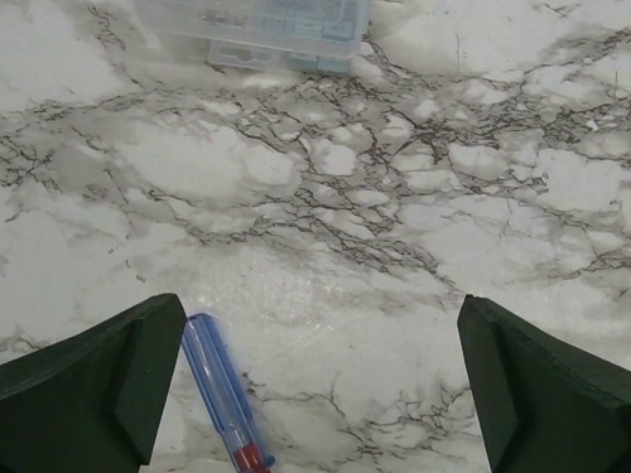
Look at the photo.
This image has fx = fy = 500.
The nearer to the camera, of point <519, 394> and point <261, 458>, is point <519, 394>.
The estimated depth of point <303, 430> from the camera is 29cm.
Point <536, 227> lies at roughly 31cm from the camera.
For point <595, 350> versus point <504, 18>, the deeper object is point <504, 18>.
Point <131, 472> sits 12cm from the camera.
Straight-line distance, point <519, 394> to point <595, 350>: 23cm.
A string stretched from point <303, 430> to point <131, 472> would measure 19cm.
